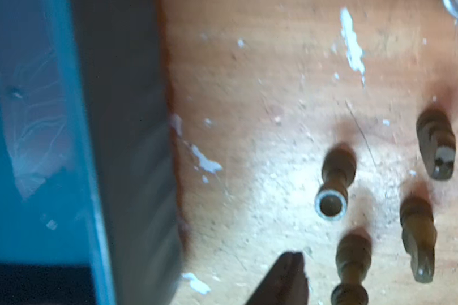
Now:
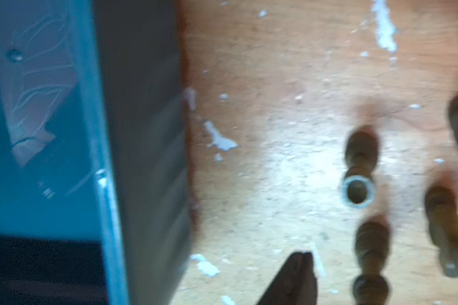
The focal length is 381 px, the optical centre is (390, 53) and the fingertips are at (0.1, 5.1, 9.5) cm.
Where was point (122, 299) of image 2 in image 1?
out of view
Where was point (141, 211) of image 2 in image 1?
[129, 232]
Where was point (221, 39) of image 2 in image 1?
[203, 69]
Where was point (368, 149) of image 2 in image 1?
[344, 165]
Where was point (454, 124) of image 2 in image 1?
[420, 138]
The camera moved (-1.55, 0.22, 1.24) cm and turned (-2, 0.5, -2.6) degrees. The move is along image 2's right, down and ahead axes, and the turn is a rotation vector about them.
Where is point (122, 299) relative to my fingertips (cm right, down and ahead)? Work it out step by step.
Same point in image 1: out of view, so can't triangulate
Depth by eye ≈ 11.6 cm
Right of the camera ≈ -8.2 cm
Down from the camera ≈ 7.0 cm
From the fingertips = (right, down, depth) - fingertips = (-8.2, 7.0, 11.6) - (0.1, 5.1, 9.5) = (-8.3, 1.9, 2.1) cm
Between the fingers? no
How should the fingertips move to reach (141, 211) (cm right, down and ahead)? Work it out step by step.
Same point in image 1: (129, 232)
Lens distortion: small
Corrected for the turn = (129, 232) rotated by (2, -0.5, 2.6) degrees = (121, 205)
Disparity in x = 121 - 141 = -20 px
Pixels from centre = 121 - 390 = -269 px
Depth = (focal length × move right - pixels from centre × move ahead) / disparity = (381 × (-1.55) - (-269) × 1.24) / (-20) = (-590.55 - (-333.56)) / (-20) = -256.99 / (-20) = 12.8 cm
Right of the camera ≈ -8.3 cm
Down from the camera ≈ 5.0 cm
From the fingertips = (right, down, depth) - fingertips = (-8.3, 5.0, 12.8) - (0.1, 5.1, 9.5) = (-8.4, -0.1, 3.3) cm
Between the fingers? no
